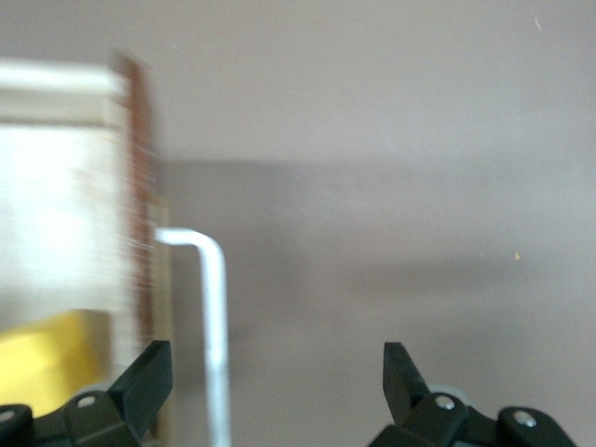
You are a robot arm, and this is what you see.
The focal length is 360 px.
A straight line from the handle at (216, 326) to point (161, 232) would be 104 millimeters long.
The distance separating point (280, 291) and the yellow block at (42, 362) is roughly 197 millimeters.
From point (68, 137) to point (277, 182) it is 194 millimeters.
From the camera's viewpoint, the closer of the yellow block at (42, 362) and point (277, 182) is the yellow block at (42, 362).
